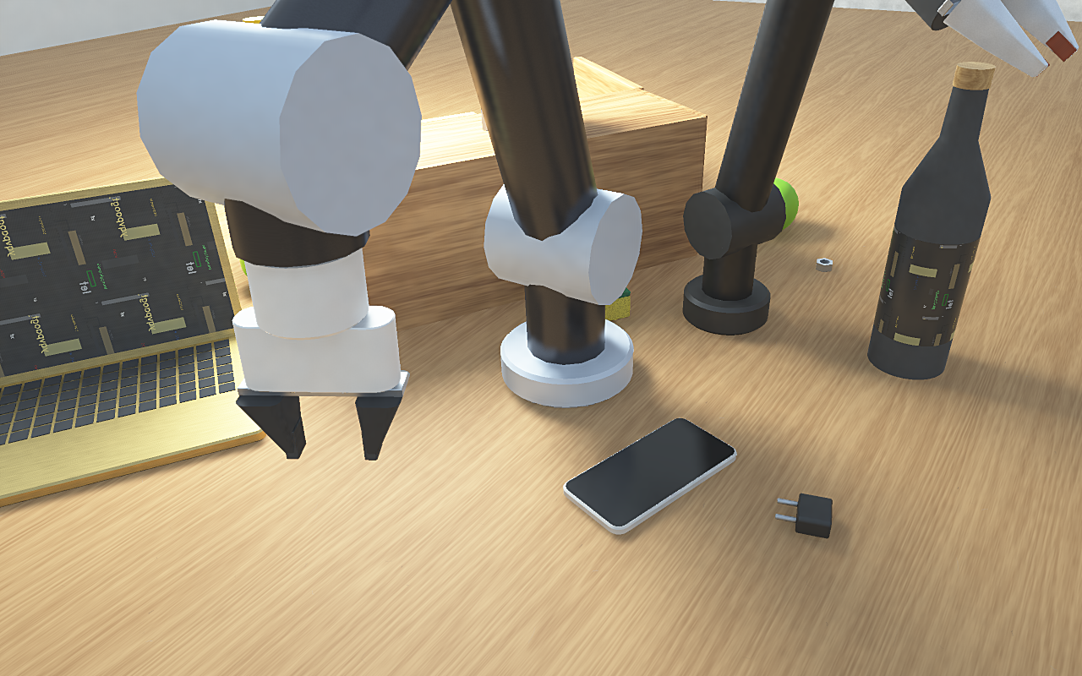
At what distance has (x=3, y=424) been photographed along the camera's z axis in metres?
0.77

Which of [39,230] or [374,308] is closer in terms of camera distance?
[374,308]

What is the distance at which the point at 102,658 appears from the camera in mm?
550

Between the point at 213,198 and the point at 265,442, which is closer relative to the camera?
the point at 213,198

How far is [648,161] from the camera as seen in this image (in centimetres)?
96.8

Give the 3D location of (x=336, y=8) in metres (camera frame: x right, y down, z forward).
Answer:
(-0.111, -0.179, 0.428)

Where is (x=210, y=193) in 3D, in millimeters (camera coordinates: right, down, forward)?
(-187, -82, 447)

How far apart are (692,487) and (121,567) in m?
0.47

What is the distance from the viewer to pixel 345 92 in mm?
406

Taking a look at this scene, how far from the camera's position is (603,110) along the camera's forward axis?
1017mm

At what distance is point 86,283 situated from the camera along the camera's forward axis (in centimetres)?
83.7

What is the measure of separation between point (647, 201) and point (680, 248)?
0.10 metres

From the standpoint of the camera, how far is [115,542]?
2.119ft

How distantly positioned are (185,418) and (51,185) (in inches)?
35.82

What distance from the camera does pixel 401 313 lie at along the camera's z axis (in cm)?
91.5

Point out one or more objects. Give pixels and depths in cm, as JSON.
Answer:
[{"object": "phone", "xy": [648, 475], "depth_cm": 68.1}, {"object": "plug", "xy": [810, 515], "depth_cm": 62.0}]

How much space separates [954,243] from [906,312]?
8.1 cm

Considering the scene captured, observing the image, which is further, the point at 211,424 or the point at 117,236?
the point at 117,236
